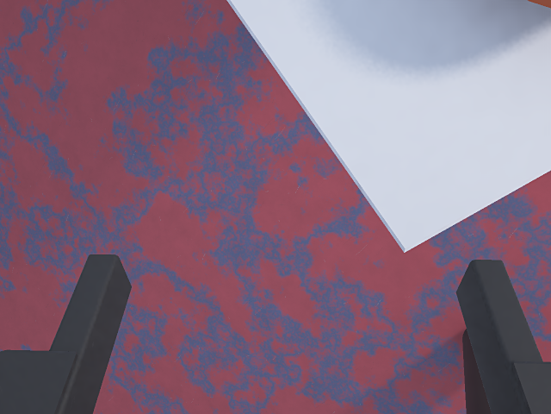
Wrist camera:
Is it the spot at pixel (496, 255) or the spot at pixel (157, 25) that's farther from the camera?
A: the spot at pixel (496, 255) B: the spot at pixel (157, 25)
-> B
Estimate how far from the lens the spot at pixel (79, 23) is.
A: 1937 millimeters B: 1111 millimeters
-> B
i need the depth for the spot at pixel (251, 316)
A: 526 millimeters B: 2423 millimeters C: 1129 millimeters
-> C
Can you tell if the spot at pixel (352, 14) is closer to the camera than the spot at pixel (12, 142)?
A: Yes B: No
-> A
Estimate, in the real 3D scene, the distance from the spot at pixel (157, 25) to the spot at pixel (352, 14).
A: 952 millimeters B: 203 millimeters C: 440 millimeters D: 2060 millimeters
-> A
Along the viewing direction, how far away is the spot at pixel (408, 128)?
A: 201 millimeters B: 440 millimeters
-> A
